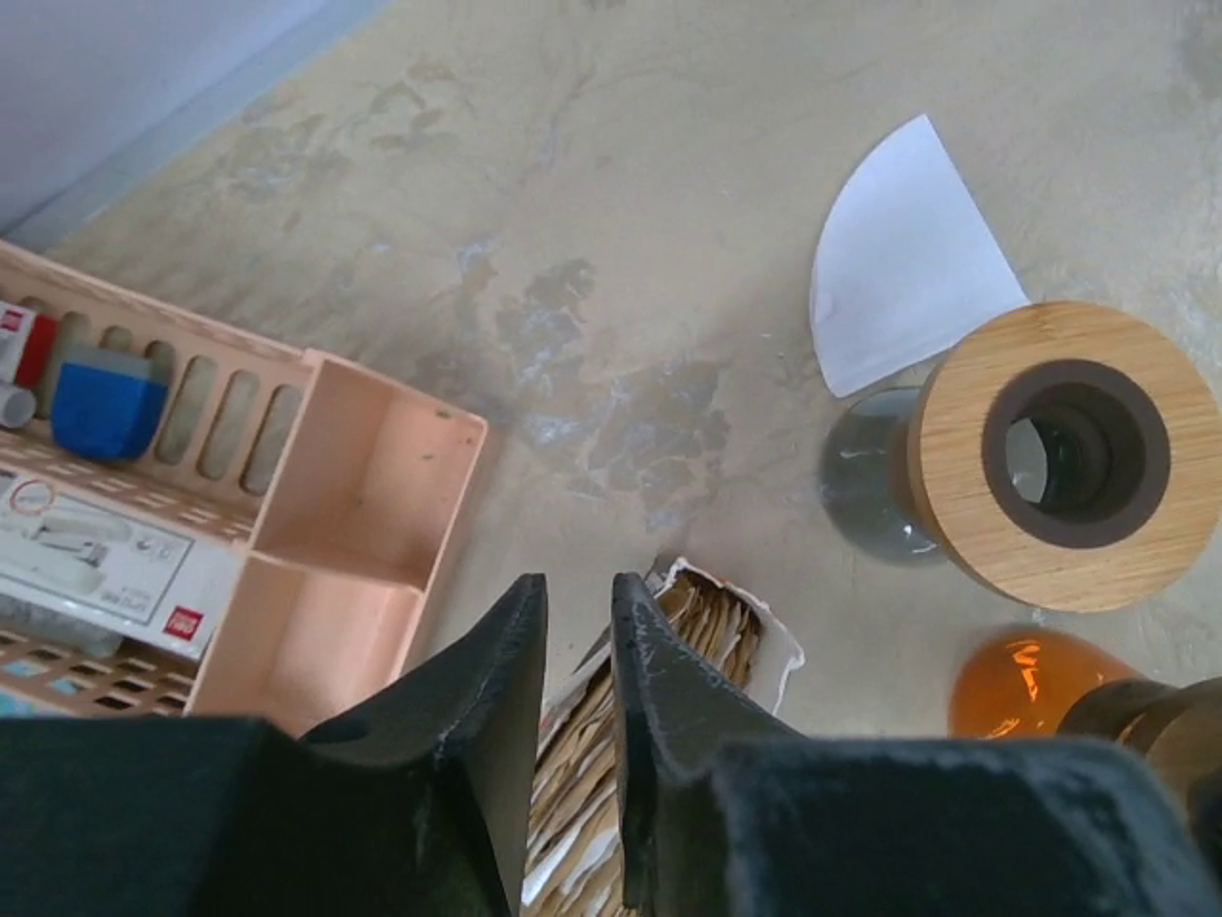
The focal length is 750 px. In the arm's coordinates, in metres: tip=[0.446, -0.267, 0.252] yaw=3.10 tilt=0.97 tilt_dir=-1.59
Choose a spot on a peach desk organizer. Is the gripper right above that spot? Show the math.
Peach desk organizer: at (350, 535)
Going straight down, the gripper lands at: (611, 577)
Error right in the image ≈ -0.130 m
Error up in the image ≈ 0.020 m
Image right, in the arm's axes = (cos(yaw), sin(yaw)) = (cos(3.10), sin(3.10)) = (-0.999, 0.042)
Image up, in the arm's axes = (-sin(yaw), cos(yaw)) = (-0.042, -0.999)
Move = error right * image right + error up * image up = -0.130 * (-0.999, 0.042) + 0.020 * (-0.042, -0.999) = (0.129, -0.025) m
Goal = tip + move = (0.446, -0.267) + (0.129, -0.025) = (0.575, -0.292) m
Distance to move = sqrt(0.129^2 + (-0.025)^2) = 0.131 m
Lined up (within 0.02 m)? 0.131 >= 0.02, so no
